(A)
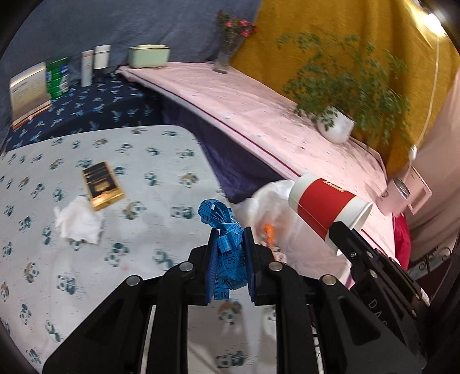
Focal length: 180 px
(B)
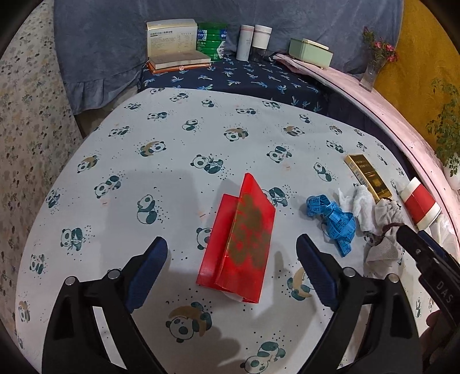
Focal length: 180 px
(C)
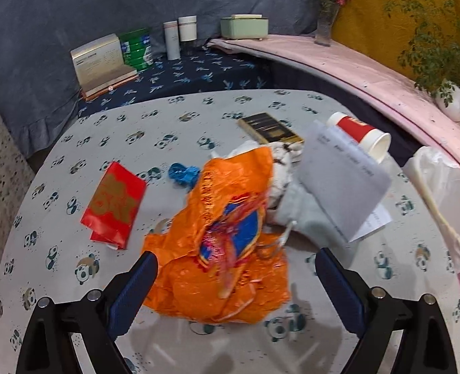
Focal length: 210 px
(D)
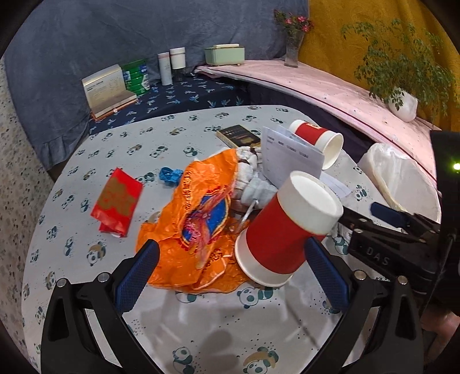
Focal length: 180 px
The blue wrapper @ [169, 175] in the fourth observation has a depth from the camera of 0.233 m.
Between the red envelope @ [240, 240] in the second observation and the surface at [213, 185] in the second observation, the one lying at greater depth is the surface at [213, 185] in the second observation.
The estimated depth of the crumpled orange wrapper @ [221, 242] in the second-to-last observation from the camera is 0.161 m.
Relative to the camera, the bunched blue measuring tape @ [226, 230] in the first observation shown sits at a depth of 0.109 m.
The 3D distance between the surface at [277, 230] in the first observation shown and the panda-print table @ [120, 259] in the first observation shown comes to 0.380 m.
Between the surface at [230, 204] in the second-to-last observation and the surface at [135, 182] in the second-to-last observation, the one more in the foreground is the surface at [230, 204] in the second-to-last observation.
